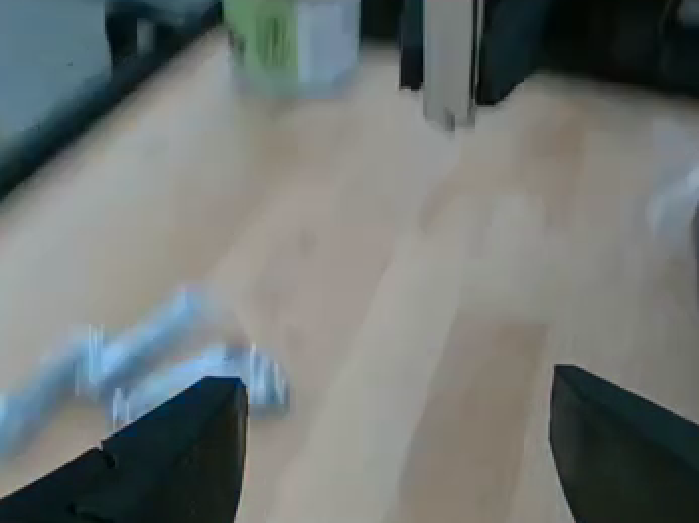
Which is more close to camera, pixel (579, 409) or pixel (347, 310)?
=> pixel (579, 409)
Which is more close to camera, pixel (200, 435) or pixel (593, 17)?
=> pixel (200, 435)
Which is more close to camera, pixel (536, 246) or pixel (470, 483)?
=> pixel (470, 483)
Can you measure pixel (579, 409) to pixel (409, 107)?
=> 44 centimetres
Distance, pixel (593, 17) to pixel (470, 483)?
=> 19 centimetres
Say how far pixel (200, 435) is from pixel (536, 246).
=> 34 centimetres
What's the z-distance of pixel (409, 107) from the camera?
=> 51 centimetres
